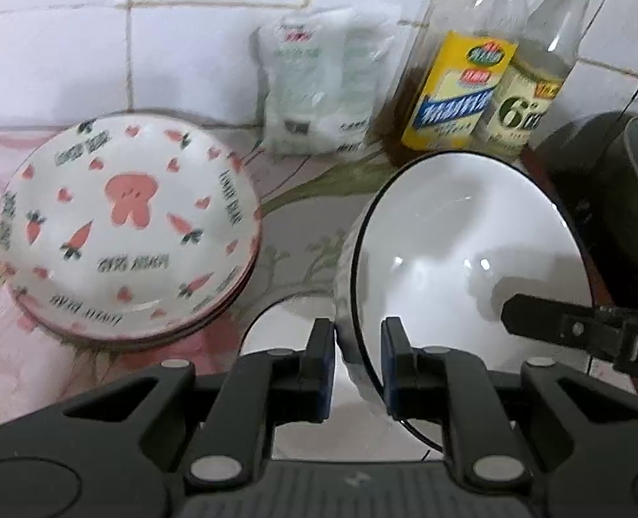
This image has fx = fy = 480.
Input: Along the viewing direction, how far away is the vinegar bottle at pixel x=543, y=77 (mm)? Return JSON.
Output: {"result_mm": 398}
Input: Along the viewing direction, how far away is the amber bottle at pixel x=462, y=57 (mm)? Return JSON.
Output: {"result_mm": 364}
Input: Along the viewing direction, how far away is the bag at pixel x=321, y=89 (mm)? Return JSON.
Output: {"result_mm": 396}
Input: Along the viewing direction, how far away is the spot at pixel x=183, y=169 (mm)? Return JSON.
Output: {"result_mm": 384}
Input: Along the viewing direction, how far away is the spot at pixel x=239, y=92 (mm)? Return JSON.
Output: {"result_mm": 433}
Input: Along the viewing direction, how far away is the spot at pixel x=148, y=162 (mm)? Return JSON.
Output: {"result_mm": 381}
